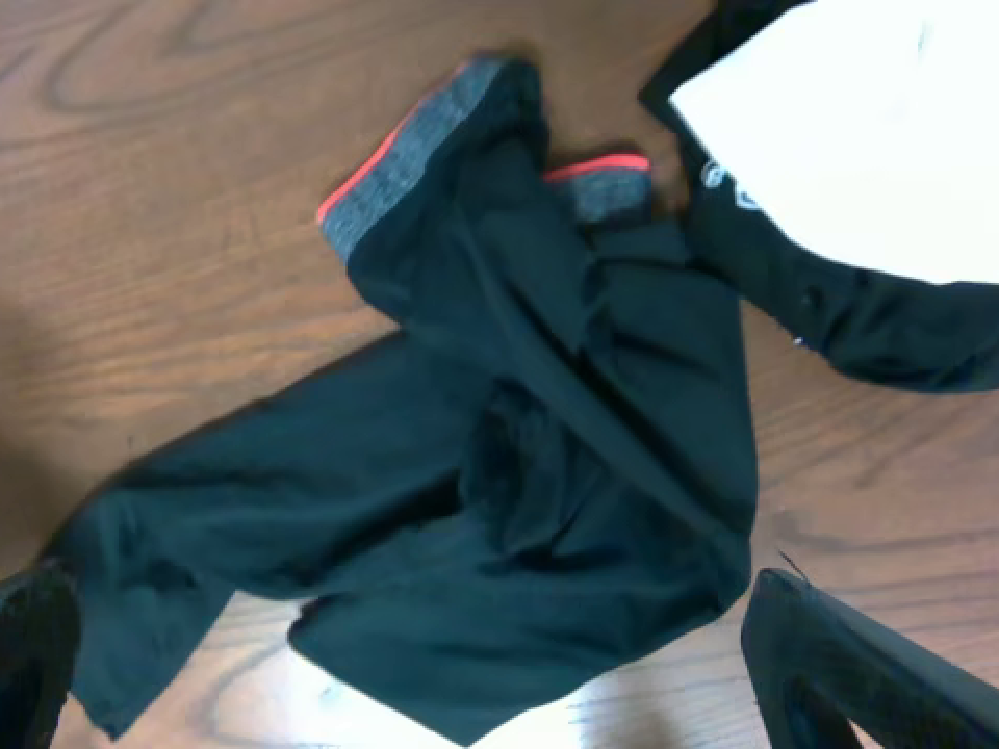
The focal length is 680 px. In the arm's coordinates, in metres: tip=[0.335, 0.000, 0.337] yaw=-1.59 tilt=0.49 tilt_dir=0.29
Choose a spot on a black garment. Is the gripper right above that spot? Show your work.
Black garment: at (920, 336)
Where the gripper would land: (501, 448)
Error right in the picture ≈ 0.221 m
Error up in the picture ≈ 0.064 m
Picture right, in the arm's axes = (cos(yaw), sin(yaw)) = (cos(-1.59), sin(-1.59)) = (-0.019, -1.000)
Picture up, in the arm's axes = (-sin(yaw), cos(yaw)) = (1.000, -0.019)
Move = error right × picture right + error up × picture up = 0.221 × (-0.019, -1.000) + 0.064 × (1.000, -0.019) = (0.060, -0.222) m
Goal = tip + move = (0.335, 0.000) + (0.060, -0.222) = (0.395, -0.222) m
Length of the move = √(0.060² + (-0.222)²) = 0.230 m
Lined up (within 0.02 m)? 0.230 ≥ 0.02, so no
